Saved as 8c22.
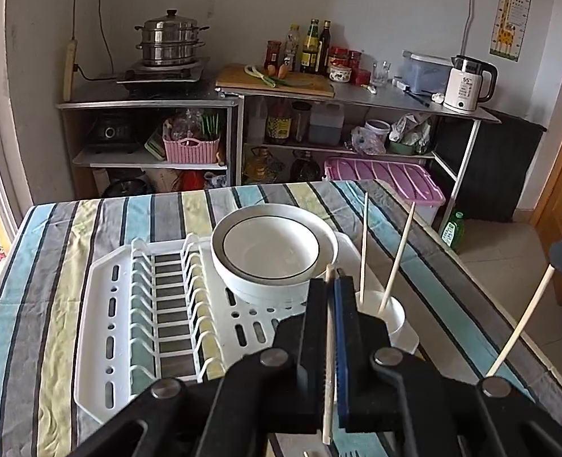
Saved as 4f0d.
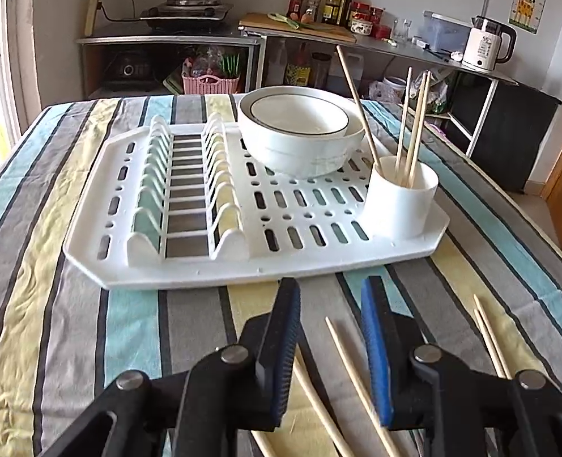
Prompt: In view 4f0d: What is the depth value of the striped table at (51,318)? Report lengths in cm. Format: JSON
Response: {"estimate_cm": 24}

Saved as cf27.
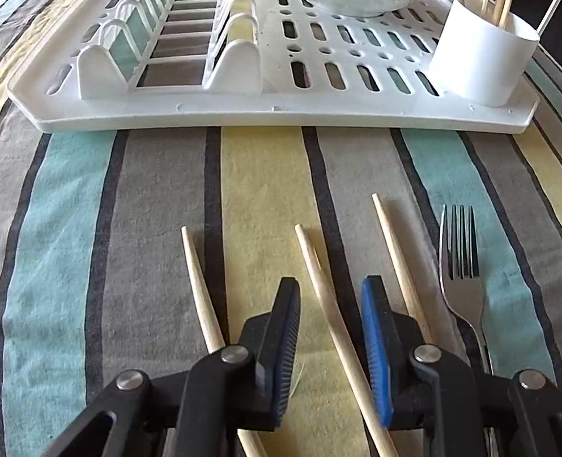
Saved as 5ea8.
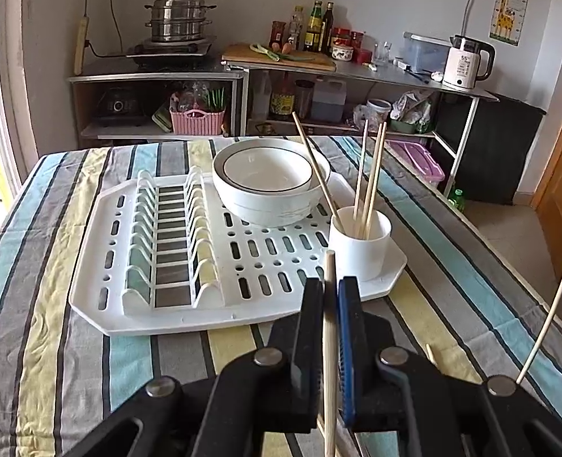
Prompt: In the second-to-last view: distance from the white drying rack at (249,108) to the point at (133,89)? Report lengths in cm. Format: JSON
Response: {"estimate_cm": 7}

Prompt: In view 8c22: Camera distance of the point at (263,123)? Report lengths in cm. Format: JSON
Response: {"estimate_cm": 156}

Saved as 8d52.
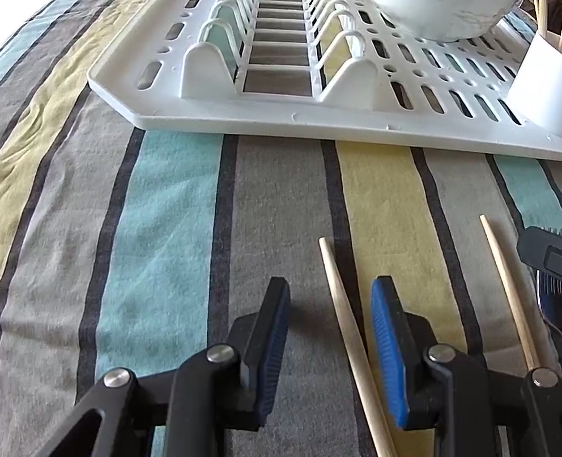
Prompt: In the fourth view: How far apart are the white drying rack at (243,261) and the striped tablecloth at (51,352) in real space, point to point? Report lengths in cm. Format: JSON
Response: {"estimate_cm": 25}

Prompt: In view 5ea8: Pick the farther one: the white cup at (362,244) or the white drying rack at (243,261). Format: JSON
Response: {"estimate": "white drying rack"}

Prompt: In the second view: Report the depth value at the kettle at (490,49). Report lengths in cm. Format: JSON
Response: {"estimate_cm": 110}

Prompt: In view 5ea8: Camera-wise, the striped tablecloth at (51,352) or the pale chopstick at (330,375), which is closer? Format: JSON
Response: {"estimate": "pale chopstick"}

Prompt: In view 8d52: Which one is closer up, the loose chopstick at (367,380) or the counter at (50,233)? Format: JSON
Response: {"estimate": "loose chopstick"}

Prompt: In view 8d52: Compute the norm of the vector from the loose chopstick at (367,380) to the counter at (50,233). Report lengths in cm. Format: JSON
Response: {"estimate_cm": 15}

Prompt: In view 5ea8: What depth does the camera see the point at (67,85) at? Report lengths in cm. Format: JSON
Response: {"estimate_cm": 112}

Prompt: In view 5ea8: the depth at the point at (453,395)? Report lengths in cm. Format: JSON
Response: {"estimate_cm": 7}

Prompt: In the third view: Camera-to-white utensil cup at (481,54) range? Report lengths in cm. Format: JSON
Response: {"estimate_cm": 18}

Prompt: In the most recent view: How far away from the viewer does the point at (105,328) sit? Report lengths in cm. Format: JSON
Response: {"estimate_cm": 12}

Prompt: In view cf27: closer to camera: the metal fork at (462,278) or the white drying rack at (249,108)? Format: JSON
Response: {"estimate": "metal fork"}

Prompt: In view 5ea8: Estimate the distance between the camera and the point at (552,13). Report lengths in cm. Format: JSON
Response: {"estimate_cm": 130}

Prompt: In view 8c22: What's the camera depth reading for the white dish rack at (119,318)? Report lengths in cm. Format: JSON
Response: {"estimate_cm": 39}

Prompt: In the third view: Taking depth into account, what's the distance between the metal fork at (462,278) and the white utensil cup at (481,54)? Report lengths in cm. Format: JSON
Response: {"estimate_cm": 14}

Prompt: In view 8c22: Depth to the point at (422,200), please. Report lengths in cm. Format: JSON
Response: {"estimate_cm": 143}

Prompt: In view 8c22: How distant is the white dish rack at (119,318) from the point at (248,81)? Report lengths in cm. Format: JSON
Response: {"estimate_cm": 104}

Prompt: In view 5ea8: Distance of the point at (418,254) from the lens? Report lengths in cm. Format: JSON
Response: {"estimate_cm": 45}

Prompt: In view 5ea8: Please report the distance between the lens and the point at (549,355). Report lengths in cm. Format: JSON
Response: {"estimate_cm": 30}

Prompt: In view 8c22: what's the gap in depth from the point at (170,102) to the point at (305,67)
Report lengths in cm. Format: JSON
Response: {"estimate_cm": 36}

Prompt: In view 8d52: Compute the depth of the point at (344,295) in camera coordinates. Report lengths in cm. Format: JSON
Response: {"estimate_cm": 13}

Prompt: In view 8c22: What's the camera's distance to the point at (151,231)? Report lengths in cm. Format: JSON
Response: {"estimate_cm": 54}

